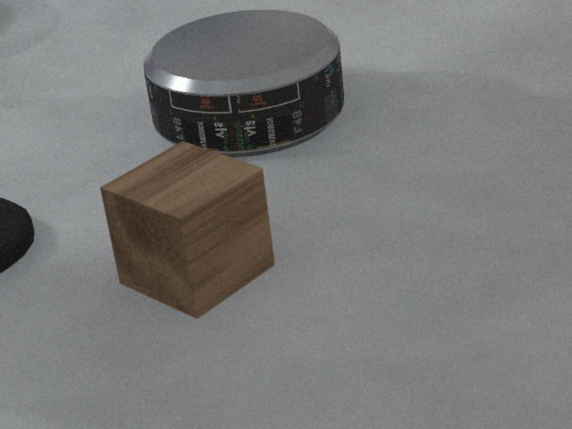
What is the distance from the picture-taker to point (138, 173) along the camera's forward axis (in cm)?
42.0

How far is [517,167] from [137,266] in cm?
15.7

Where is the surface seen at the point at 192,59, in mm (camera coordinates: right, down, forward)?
(-39, -65, 514)

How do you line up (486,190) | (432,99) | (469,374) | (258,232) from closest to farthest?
(469,374) → (258,232) → (486,190) → (432,99)

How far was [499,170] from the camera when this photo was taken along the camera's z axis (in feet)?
1.565

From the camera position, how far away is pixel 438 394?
0.364 m

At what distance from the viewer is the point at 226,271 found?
0.415 m

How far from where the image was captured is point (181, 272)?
1.325ft

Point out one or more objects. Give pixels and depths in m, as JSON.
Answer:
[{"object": "block", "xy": [189, 227], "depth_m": 0.395}]

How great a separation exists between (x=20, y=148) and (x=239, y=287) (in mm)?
162

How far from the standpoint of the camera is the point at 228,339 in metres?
0.399

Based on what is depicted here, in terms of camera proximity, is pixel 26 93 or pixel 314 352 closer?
pixel 314 352

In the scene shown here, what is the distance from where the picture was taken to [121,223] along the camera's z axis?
0.416 m

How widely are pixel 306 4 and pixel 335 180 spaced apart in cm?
19.8

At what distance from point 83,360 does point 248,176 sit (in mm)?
82

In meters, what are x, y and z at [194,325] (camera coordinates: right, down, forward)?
(-0.031, 0.037, 0.407)

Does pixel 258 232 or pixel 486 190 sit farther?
pixel 486 190

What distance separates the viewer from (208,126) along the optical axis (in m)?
0.499
